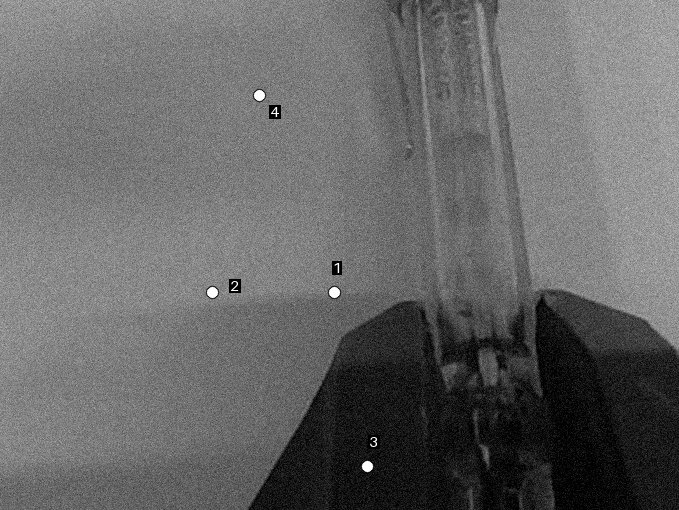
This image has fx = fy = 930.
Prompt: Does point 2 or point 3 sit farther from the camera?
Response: Point 2.

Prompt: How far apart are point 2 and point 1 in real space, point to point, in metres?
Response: About 0.014 m.

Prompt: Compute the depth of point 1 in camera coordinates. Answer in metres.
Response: About 0.107 m.

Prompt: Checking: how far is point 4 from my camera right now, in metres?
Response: About 0.114 m.

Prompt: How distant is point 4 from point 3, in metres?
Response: About 0.060 m.

